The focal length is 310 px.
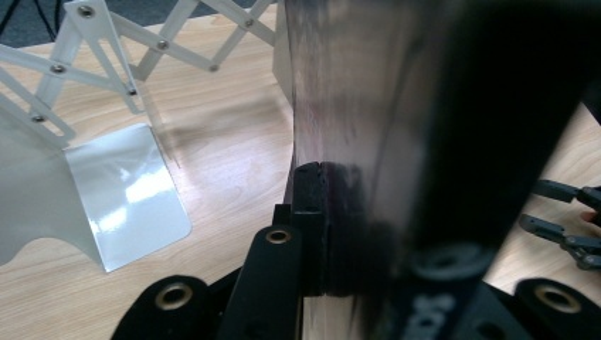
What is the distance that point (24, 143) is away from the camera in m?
0.311

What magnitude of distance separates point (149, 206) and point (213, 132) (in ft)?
0.336

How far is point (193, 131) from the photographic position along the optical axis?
0.343 m

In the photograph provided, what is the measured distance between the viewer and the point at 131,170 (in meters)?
0.316

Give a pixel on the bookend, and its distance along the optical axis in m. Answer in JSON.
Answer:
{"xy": [107, 191], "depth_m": 0.305}

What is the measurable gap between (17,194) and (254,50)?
29.4cm

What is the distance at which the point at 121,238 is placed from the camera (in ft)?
0.960

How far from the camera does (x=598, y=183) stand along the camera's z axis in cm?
40.6

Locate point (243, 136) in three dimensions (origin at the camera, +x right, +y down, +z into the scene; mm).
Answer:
(-65, -39, 350)

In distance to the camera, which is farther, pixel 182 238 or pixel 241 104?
pixel 241 104

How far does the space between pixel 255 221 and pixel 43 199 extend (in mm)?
206

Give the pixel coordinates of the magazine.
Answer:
[369, 142]

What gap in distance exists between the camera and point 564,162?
40.9 centimetres

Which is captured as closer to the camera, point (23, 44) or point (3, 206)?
point (3, 206)

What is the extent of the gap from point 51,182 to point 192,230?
146 mm

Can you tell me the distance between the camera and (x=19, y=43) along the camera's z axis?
1022mm

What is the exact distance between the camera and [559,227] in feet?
1.081

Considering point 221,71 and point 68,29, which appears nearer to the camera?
point 68,29

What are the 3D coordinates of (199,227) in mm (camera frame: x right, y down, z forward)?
(-102, 57, 309)
